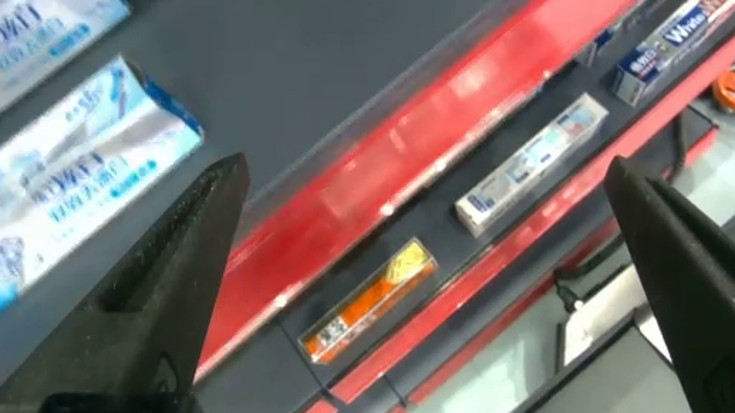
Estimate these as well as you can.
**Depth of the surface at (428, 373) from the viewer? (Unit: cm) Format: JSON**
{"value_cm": 92.9}

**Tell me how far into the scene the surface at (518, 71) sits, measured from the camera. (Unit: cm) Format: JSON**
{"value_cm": 22.3}

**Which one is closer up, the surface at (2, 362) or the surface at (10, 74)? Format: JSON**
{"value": "surface at (2, 362)"}

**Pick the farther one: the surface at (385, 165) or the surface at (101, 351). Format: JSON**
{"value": "surface at (385, 165)"}

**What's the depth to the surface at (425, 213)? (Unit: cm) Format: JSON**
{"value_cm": 61.6}

